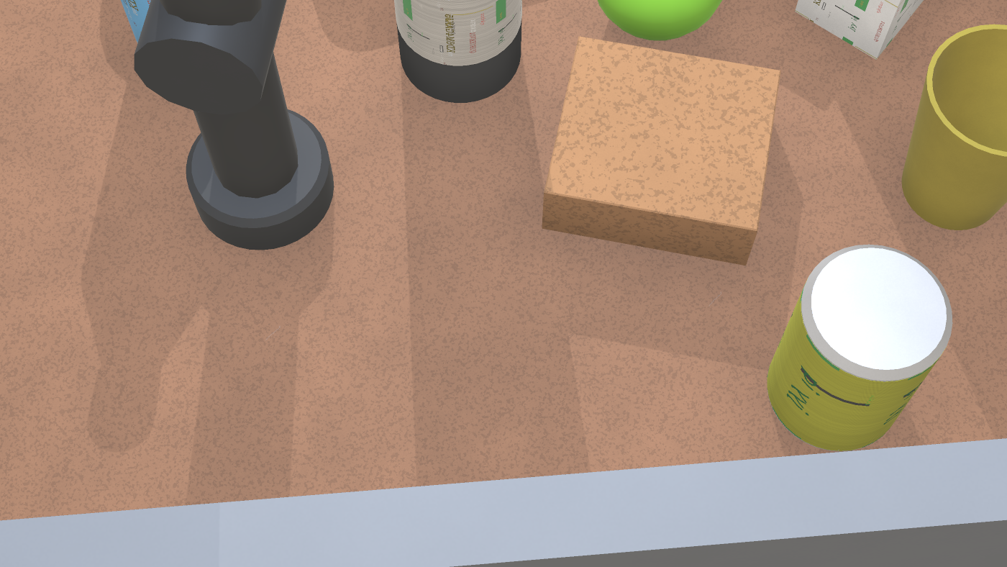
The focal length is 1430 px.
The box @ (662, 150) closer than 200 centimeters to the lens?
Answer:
Yes
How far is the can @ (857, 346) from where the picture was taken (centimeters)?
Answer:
69.1 centimeters
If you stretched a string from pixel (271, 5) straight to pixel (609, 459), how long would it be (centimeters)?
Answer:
30.0 centimeters
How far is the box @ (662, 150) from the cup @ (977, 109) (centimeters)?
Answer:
18.9 centimeters
